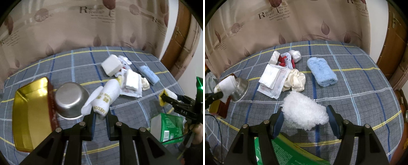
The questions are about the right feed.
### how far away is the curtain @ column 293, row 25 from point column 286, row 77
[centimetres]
33.5

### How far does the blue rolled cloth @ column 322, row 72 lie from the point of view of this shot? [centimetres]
21.7

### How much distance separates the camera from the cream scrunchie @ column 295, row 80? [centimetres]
20.4

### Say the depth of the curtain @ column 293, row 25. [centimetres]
33.5

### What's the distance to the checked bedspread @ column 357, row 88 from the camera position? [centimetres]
20.7

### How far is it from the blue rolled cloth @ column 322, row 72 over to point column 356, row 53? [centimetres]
27.5

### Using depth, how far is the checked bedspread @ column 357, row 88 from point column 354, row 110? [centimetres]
7.5

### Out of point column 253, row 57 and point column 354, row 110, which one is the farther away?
point column 253, row 57

